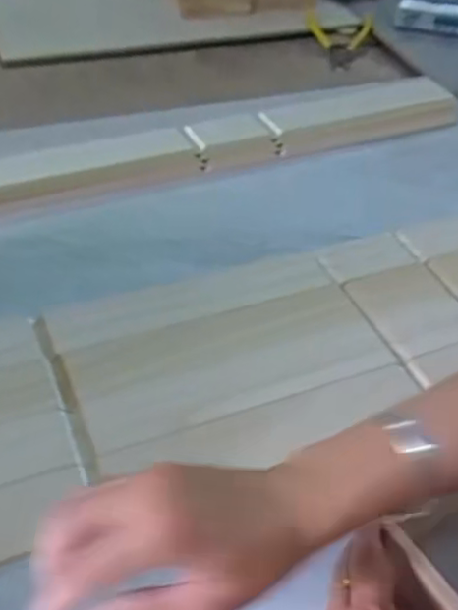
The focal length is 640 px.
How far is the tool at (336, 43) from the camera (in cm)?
106.5
